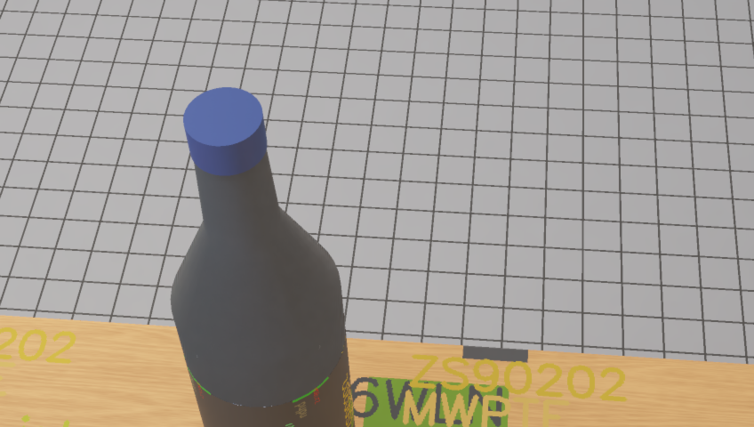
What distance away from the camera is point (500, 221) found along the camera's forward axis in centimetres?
175.0

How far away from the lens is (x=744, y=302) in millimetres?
1657

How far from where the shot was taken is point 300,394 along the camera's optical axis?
58.5 centimetres

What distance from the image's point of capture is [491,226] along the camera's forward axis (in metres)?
1.745

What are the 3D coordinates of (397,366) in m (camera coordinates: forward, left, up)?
(0.770, -0.012, -0.090)

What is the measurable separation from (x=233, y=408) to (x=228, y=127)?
159 mm

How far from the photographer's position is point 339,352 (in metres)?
0.595

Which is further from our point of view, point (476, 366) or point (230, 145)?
point (476, 366)

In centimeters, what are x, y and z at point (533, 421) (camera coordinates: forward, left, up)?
(74.4, -9.0, -11.9)

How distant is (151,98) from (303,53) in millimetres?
236

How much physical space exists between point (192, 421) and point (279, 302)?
23.2 centimetres

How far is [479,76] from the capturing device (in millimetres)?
1918

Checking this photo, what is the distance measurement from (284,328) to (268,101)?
137.1 cm

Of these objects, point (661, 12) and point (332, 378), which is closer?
point (332, 378)

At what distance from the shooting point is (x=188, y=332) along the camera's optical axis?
1.847 feet

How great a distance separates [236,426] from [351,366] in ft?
0.574

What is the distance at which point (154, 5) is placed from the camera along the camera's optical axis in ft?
6.681

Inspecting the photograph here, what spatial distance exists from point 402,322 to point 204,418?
1.037 metres

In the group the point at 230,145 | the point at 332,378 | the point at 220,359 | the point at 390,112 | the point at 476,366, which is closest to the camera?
the point at 230,145

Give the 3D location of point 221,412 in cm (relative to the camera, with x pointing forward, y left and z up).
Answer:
(59.9, 7.1, -9.1)

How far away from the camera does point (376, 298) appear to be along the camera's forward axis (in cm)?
167.9

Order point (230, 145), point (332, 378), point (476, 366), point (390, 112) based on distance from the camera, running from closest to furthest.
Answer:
point (230, 145)
point (332, 378)
point (476, 366)
point (390, 112)

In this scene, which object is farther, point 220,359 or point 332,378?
point 332,378
